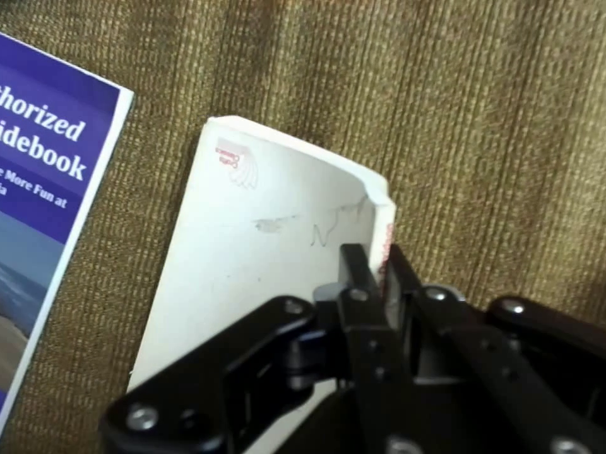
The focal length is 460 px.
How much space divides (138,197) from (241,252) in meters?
0.07

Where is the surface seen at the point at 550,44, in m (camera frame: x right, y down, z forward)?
(0.110, -0.081, 0.212)

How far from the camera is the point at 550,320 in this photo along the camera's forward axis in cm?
11.7

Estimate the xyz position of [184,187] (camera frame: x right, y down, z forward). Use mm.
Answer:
(-60, -20, 233)

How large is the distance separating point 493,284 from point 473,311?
99 millimetres

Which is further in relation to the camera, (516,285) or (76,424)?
(76,424)

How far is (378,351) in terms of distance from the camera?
9.7 cm

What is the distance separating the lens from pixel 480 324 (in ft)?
0.36

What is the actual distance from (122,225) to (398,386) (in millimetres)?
191

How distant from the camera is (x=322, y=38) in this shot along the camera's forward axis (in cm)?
22.1

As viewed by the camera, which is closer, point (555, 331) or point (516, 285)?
point (555, 331)

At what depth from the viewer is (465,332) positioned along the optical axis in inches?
4.12

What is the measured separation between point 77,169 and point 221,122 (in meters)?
0.08

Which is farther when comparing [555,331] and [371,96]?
[371,96]

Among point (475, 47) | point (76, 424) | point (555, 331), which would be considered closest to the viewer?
point (555, 331)

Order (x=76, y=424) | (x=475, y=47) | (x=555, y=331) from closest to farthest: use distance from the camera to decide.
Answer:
(x=555, y=331), (x=475, y=47), (x=76, y=424)

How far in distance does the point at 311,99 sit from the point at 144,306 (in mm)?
136

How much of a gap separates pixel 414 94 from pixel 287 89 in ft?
0.20

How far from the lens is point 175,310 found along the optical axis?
226 millimetres

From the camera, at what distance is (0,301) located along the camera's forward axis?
247 mm

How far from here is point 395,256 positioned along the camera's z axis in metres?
0.16

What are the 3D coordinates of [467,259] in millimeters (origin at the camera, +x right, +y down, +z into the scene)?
(77, 15, 220)

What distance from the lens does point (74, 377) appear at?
0.25 metres
